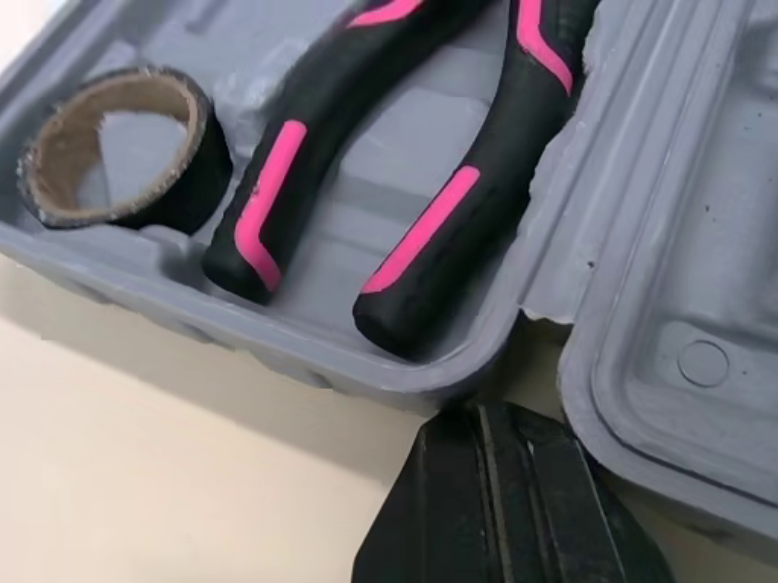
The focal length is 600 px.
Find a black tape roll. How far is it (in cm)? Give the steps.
Position in the image: (184, 193)
Edges: (28, 145), (229, 152)
Apparent size = sqrt((229 - 28)**2 + (152 - 145)**2) = 201 px
Actual size ~ 3.8 cm
Distance = focal length * actual size / apparent size = 600 * 3.8 / 201 = 11.3 cm
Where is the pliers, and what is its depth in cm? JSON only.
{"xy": [380, 38], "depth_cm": 11.7}
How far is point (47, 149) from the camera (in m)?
0.114
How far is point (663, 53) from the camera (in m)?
0.100
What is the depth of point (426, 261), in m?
0.092
